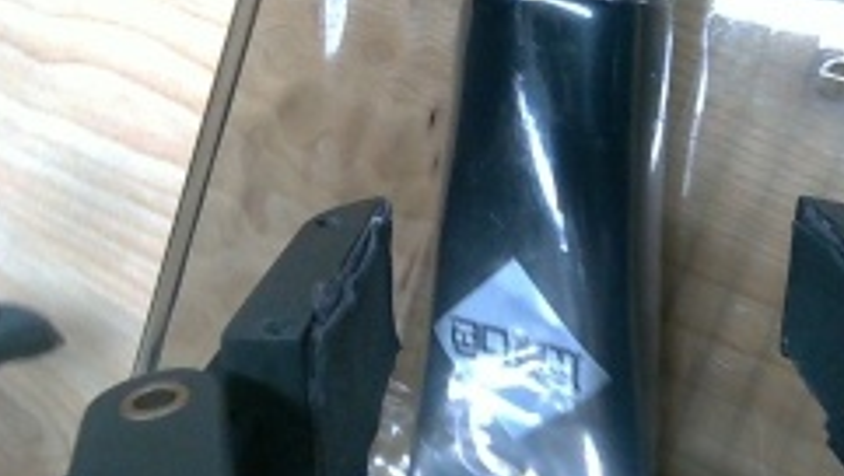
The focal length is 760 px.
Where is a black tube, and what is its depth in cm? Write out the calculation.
Location: (555, 225)
Edges: (441, 238), (654, 242)
Apparent size = √((654 - 441)² + (242 - 238)²) = 213 px
Actual size ≈ 4.1 cm
Distance from the camera = focal length × actual size / apparent size = 760 × 4.1 / 213 = 14.6 cm
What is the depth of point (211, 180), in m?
0.114
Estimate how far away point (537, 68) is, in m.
0.133
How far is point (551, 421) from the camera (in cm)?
14.7
